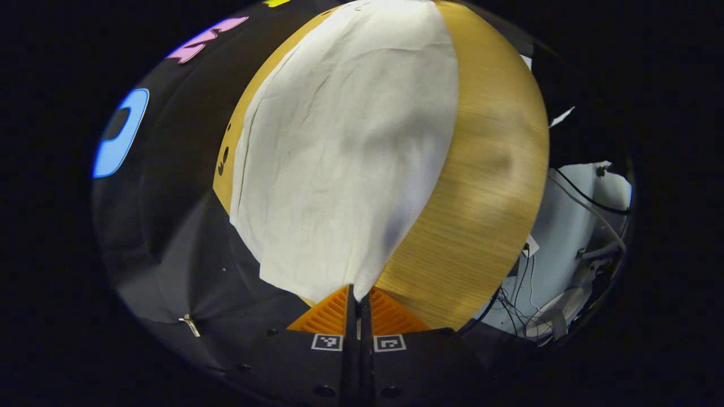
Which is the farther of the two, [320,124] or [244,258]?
[244,258]

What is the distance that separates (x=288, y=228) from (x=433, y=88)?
0.202 metres

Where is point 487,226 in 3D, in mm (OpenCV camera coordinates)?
(77, 14, 90)

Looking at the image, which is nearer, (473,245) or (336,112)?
(473,245)

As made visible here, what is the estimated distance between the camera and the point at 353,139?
13.8 cm

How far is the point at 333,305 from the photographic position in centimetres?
10.9

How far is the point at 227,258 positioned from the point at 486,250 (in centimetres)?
68.4

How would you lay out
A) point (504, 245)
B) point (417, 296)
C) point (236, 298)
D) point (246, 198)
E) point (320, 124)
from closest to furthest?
point (504, 245), point (417, 296), point (320, 124), point (246, 198), point (236, 298)

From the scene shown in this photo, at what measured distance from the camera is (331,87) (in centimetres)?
15.6

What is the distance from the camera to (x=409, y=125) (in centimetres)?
11.0

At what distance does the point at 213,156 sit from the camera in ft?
1.575

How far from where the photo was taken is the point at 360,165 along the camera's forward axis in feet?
0.439

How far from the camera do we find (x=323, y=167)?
158 mm

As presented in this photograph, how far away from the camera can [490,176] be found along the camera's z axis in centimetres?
8.8

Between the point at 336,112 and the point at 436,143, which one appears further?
the point at 336,112

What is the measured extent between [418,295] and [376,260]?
0.146 ft

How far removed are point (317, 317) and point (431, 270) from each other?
0.274 ft

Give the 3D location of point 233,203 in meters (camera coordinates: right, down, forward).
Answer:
(-0.262, -0.007, 0.305)

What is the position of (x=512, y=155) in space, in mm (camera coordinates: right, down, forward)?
(92, -36, 78)

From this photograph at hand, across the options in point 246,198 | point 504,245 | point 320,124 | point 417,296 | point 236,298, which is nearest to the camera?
point 504,245

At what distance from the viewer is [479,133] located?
0.088 m

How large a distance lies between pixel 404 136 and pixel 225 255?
2.178 ft

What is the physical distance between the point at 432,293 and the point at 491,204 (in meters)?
0.079
